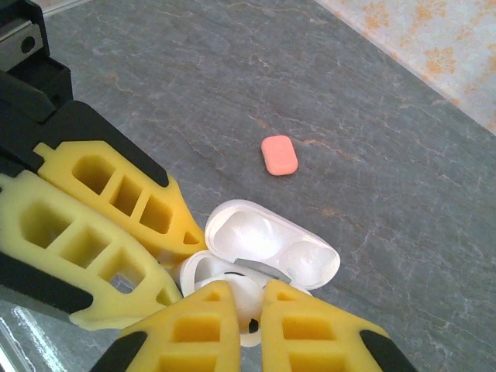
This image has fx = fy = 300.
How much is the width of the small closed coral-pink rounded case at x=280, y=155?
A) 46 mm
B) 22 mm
A

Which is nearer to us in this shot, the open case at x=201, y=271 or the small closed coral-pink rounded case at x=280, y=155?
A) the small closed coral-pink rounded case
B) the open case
B

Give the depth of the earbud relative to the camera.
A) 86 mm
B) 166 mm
A

